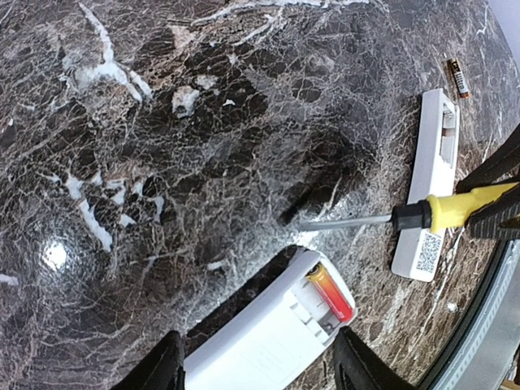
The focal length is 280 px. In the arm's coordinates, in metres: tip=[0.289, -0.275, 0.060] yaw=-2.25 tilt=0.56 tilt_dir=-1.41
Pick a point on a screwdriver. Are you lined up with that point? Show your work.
Screwdriver: at (435, 213)
Going straight down, the gripper lands at: (223, 301)
Gap right in the image ~ 0.083 m
Gap up in the image ~ 0.044 m
Image right, in the arm's axes = (cos(yaw), sin(yaw)) = (cos(-2.25), sin(-2.25)) = (-0.628, -0.778)
Image up, in the arm's axes = (-sin(yaw), cos(yaw)) = (0.778, -0.628)
Move = gap right * image right + gap up * image up = 0.083 * (-0.628, -0.778) + 0.044 * (0.778, -0.628) = (-0.018, -0.092) m
Goal = tip + move = (0.289, -0.275) + (-0.018, -0.092) = (0.271, -0.367) m
Length of the move = sqrt((-0.018)**2 + (-0.092)**2) = 0.094 m
Lined up (within 0.02 m)? 0.094 >= 0.02, so no
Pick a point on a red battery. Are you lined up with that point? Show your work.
Red battery: at (318, 276)
Going straight down, the gripper lands at: (223, 301)
Gap right in the image ~ 0.047 m
Gap up in the image ~ 0.011 m
Image right, in the arm's axes = (cos(yaw), sin(yaw)) = (cos(-2.25), sin(-2.25)) = (-0.628, -0.778)
Image up, in the arm's axes = (-sin(yaw), cos(yaw)) = (0.778, -0.628)
Move = gap right * image right + gap up * image up = 0.047 * (-0.628, -0.778) + 0.011 * (0.778, -0.628) = (-0.021, -0.043) m
Goal = tip + move = (0.289, -0.275) + (-0.021, -0.043) = (0.268, -0.318) m
Length of the move = sqrt((-0.021)**2 + (-0.043)**2) = 0.048 m
Lined up (within 0.02 m)? 0.048 >= 0.02, so no
